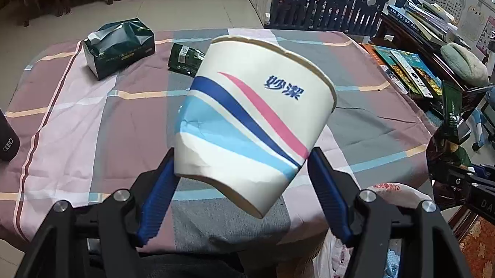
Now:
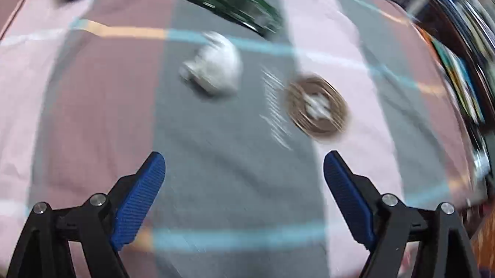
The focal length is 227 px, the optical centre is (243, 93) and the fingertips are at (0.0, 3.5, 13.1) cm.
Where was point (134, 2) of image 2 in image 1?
[143, 77]
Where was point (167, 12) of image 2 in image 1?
[165, 81]
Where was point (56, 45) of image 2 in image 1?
[100, 107]
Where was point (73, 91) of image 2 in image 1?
[116, 129]
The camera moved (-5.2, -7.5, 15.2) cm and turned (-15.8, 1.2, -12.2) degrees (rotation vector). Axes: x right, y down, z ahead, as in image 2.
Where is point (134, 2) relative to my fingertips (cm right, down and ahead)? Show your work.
Same point in image 1: (143, 77)
Lens distortion: too large to triangulate
Depth ≈ 24.6 cm
Right of the camera ≈ -13.8 cm
Down from the camera ≈ -11.5 cm
From the fingertips = (right, down, depth) − fingertips = (-13.8, -11.5, 24.6) − (0.0, 3.5, 13.1) = (-13.8, -15.0, 11.5) cm
Would closing now pinch that exact spot? no
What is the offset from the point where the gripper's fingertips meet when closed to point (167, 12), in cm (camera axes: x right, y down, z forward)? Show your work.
Same point in image 1: (165, 81)
Lens distortion: too large to triangulate
Depth ≈ 25.3 cm
Right of the camera ≈ -9.3 cm
Down from the camera ≈ -9.9 cm
From the fingertips = (right, down, depth) − fingertips = (-9.3, -9.9, 25.3) − (0.0, 3.5, 13.1) = (-9.3, -13.4, 12.2) cm
Would closing now pinch that exact spot? no
